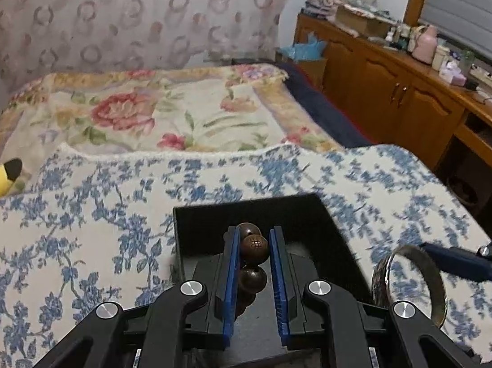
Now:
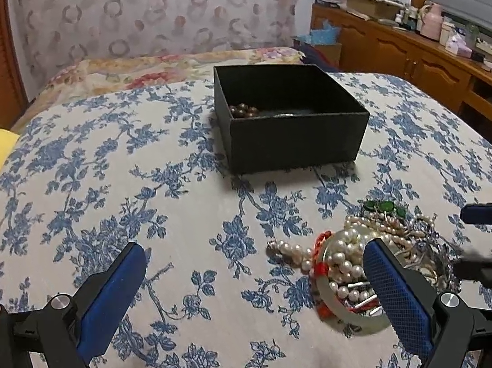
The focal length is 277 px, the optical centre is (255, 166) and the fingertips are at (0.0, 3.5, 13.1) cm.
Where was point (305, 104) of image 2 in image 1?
[294, 234]
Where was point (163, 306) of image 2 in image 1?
out of view
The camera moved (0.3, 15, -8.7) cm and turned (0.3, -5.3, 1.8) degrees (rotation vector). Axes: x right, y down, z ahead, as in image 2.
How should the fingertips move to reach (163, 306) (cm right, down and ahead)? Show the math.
In image 1: out of view, so can't triangulate
Estimated depth ≈ 14.7 cm
Right of the camera ≈ -5.6 cm
Down from the camera ≈ 8.6 cm
From the fingertips = (right, down, depth) - fingertips = (-5.6, 8.6, 14.7) - (0.0, 3.5, 13.1) = (-5.6, 5.1, 1.6) cm
Would closing now pinch that exact spot? no
